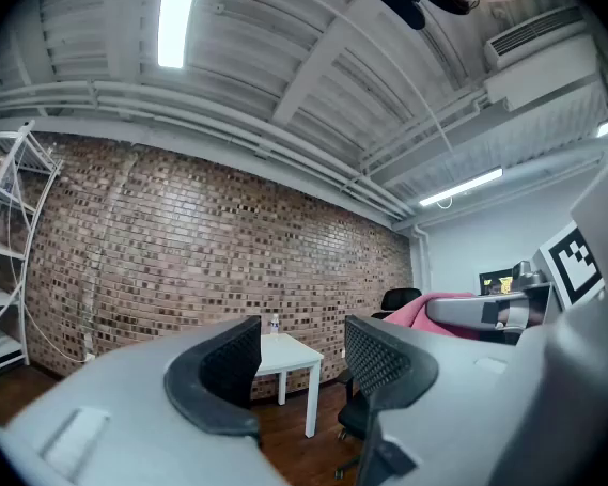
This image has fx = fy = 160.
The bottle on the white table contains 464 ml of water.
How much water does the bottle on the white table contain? 464 ml
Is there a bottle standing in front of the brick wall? Yes, a small clear bottle is standing there.
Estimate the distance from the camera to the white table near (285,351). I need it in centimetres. In this image, the depth of the white table near (285,351) is roughly 99 cm.
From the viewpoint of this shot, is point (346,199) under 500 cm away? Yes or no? yes
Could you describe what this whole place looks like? It is an indoor room with a patterned brick wall, a dark wooden floor and a pale ceiling with exposed pipes and bright strip lights. A small white table with a bottle on it stands near the wall, with a black chair and something pink to the right. The grey and black jaws of a gripper fill the lower part of the view.
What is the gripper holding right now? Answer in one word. Nothing
